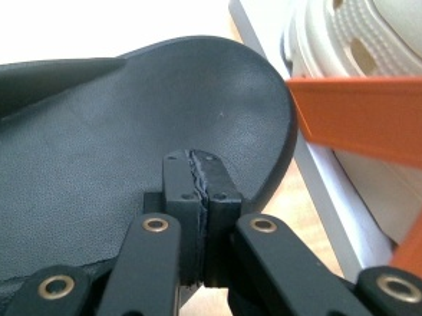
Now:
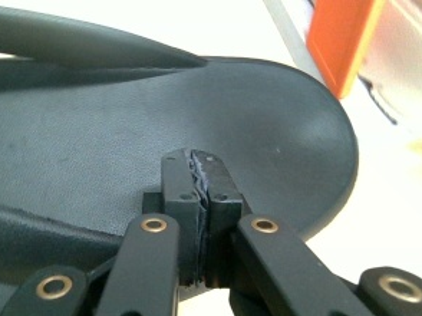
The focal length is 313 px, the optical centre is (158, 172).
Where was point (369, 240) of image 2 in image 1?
out of view
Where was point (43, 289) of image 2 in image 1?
on the gripper
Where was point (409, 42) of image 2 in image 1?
out of view
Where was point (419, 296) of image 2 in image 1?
on the gripper
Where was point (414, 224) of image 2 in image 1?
out of view
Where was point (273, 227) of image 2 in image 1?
on the gripper
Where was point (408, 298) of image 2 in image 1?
on the gripper
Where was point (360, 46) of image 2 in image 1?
out of view
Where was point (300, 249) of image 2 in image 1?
on the gripper
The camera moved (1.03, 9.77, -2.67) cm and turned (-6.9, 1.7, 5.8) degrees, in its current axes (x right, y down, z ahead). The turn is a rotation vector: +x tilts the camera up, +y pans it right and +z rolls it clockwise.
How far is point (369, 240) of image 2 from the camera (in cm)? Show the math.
Same point in image 1: out of view, so can't triangulate
Estimated depth ≈ 15.5 cm
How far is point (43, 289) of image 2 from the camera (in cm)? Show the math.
Same point in image 1: it moves with the camera, so can't triangulate
Estimated depth ≈ 5.8 cm
